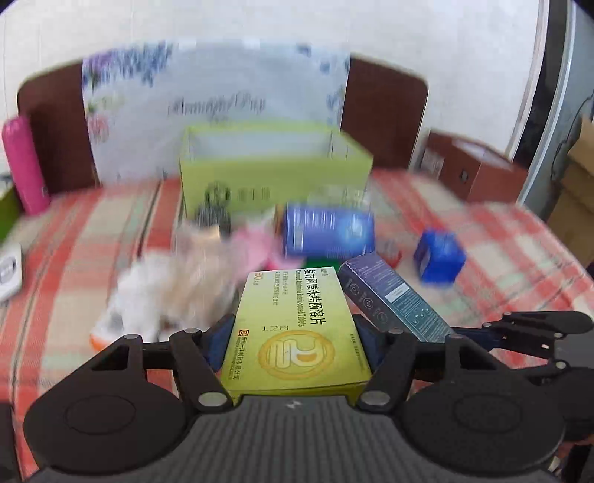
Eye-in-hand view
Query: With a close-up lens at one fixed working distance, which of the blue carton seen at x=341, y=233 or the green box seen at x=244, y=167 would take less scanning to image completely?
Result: The blue carton.
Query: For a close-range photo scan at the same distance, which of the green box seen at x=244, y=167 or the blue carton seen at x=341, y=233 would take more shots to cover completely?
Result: The green box.
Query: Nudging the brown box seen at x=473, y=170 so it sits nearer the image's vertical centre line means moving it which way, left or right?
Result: Left.
